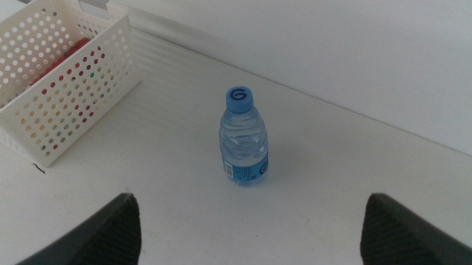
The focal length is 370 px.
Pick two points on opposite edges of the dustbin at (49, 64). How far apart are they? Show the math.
Real size ≈ 21.3 cm
Opposite edges: (6, 18), (98, 118)
Size in the image = √((98 − 6)² + (118 − 18)²) = 136 px
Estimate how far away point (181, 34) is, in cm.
71.9
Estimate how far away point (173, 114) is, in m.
0.623
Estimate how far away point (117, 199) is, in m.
0.111
